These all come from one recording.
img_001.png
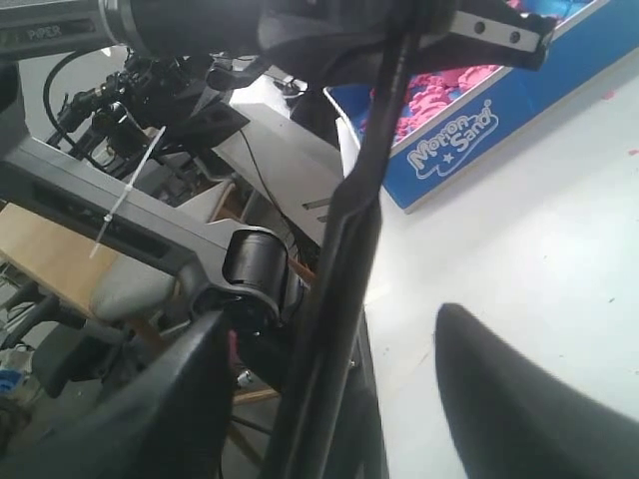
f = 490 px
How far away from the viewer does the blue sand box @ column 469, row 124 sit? The depth is 619 millimetres.
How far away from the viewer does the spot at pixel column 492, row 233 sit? Around 522 millimetres.
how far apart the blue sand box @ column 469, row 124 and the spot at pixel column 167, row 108 Roughly 1341 millimetres.
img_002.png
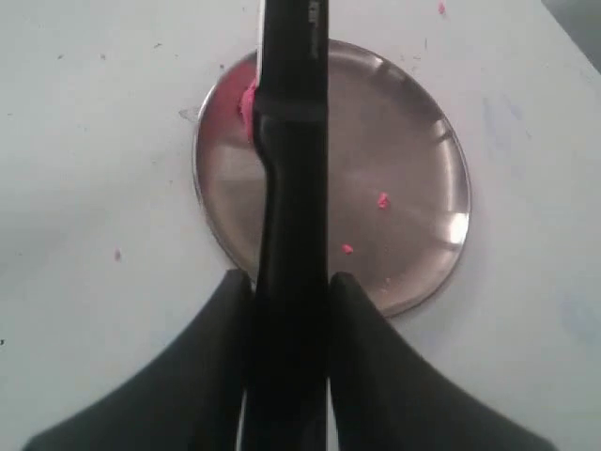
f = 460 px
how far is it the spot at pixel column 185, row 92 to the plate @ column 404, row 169 Roughly 216 millimetres.
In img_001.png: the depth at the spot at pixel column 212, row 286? 428 millimetres or so.
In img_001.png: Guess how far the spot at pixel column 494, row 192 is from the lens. I'd say 570 millimetres.
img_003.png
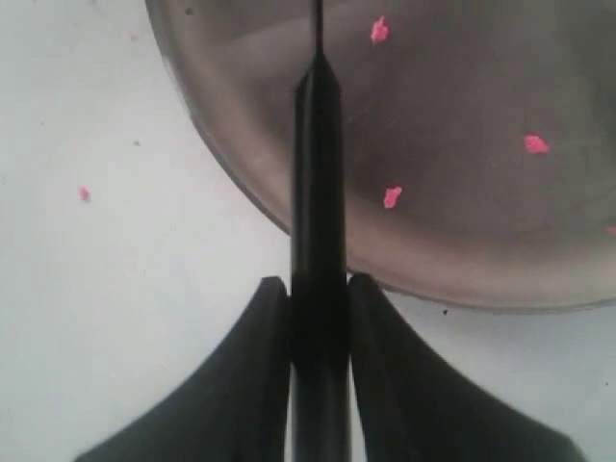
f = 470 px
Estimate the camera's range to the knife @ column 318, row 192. About 115 millimetres from the camera.
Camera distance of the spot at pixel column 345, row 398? Roughly 111 millimetres from the viewpoint.
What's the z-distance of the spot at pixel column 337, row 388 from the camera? About 110 millimetres.
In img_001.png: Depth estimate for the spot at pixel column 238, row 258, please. Depth: 455 millimetres.
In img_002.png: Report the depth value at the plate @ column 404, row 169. That's 443 millimetres.
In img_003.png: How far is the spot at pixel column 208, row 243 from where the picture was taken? 197 millimetres or so.
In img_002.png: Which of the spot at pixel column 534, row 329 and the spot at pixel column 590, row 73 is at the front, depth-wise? It's the spot at pixel column 534, row 329.
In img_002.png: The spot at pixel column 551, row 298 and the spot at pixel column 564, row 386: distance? 78 millimetres
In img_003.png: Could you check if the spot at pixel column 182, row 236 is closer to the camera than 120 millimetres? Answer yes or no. No
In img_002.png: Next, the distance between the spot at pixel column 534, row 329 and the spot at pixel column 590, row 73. I'd say 363 millimetres.
